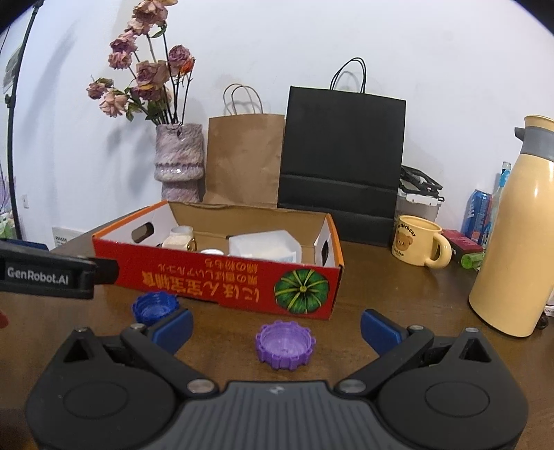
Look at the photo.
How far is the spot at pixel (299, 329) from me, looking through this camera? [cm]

24.2 centimeters

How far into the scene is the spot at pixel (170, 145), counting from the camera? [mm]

550 millimeters

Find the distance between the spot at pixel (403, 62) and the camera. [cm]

46.4 centimeters

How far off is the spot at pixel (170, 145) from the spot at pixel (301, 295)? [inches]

19.6 inches

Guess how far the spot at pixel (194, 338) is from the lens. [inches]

9.7 inches

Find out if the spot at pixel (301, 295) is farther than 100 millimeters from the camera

yes

